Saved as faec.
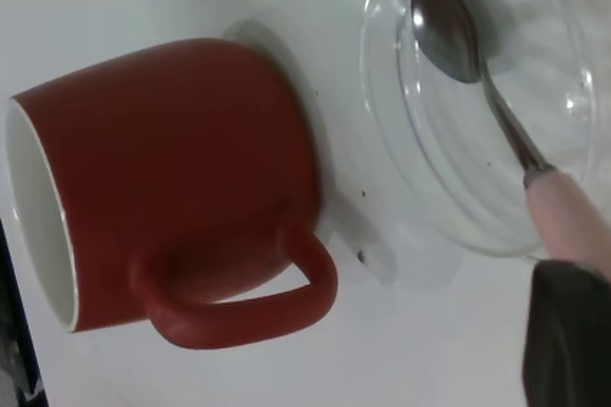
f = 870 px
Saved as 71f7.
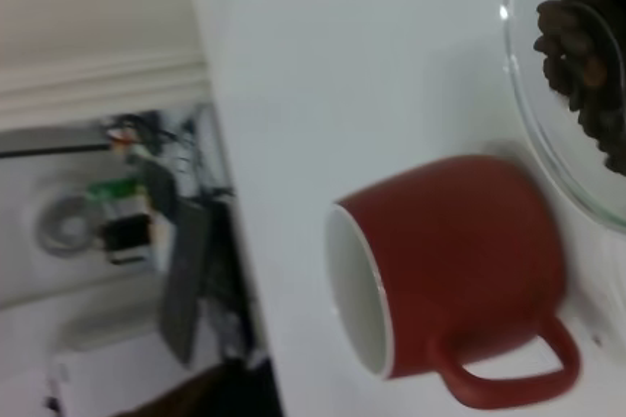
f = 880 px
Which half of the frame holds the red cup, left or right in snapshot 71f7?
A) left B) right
B

